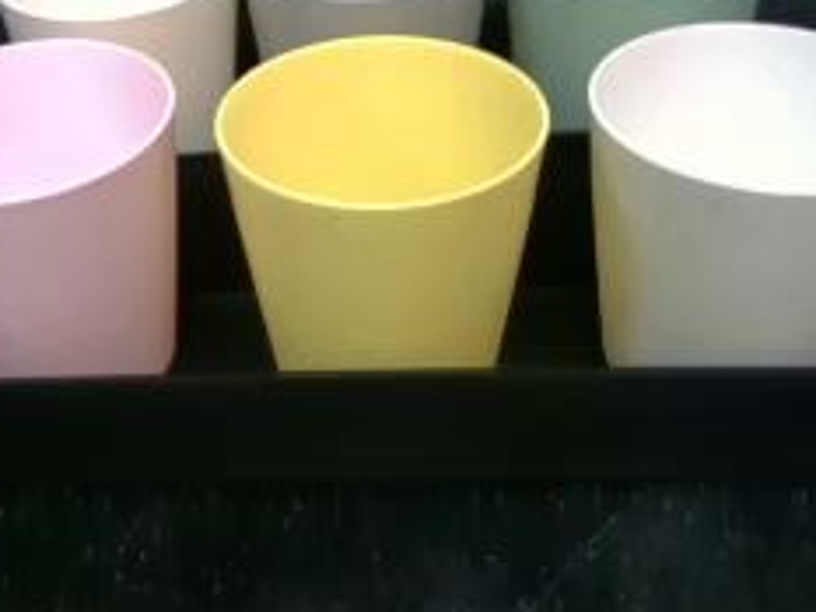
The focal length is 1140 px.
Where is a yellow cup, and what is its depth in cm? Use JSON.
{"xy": [379, 131], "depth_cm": 30.9}
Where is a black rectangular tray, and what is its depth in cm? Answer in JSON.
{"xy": [551, 421], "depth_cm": 27.2}
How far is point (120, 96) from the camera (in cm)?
30.5
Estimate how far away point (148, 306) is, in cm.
29.7
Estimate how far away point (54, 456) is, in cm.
28.5
